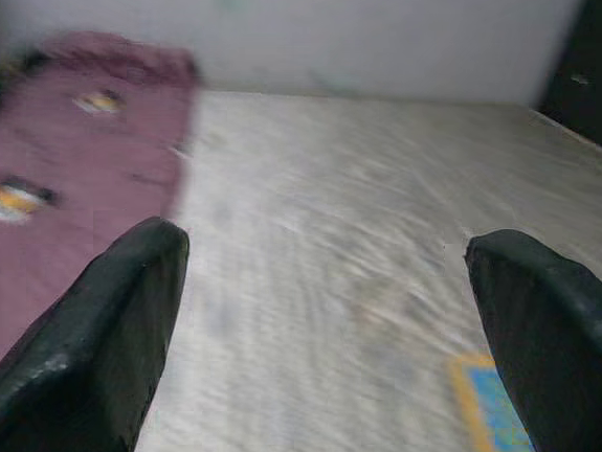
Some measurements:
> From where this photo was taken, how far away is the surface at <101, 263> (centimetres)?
7.6 centimetres.
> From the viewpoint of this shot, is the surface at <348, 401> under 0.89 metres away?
Yes.
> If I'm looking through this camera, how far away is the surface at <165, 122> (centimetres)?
98.5 centimetres.
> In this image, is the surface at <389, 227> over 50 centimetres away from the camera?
Yes.
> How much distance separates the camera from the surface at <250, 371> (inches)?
19.8 inches.
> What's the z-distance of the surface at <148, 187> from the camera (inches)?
30.0 inches.
